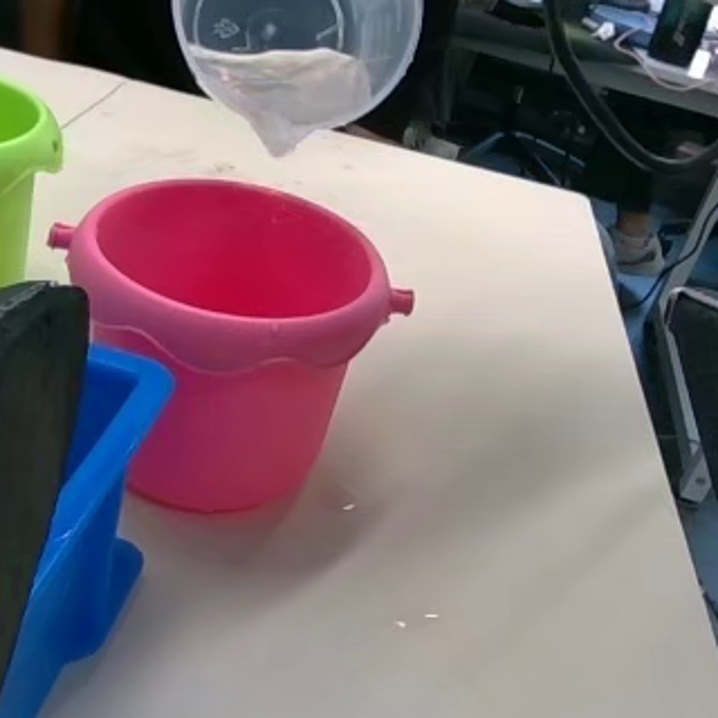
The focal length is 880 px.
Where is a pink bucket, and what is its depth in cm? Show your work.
Pixel: (238, 286)
Endpoints: (201, 179), (300, 482)
Size in pixels = √((300 − 201)² + (482 − 179)²) = 319 px
Actual size ≈ 11.6 cm
Distance = focal length × actual size ÷ size in pixels = 880 × 11.6 ÷ 319 = 32.0 cm
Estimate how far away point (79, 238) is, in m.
0.280
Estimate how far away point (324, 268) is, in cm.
32.6
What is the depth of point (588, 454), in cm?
37.7
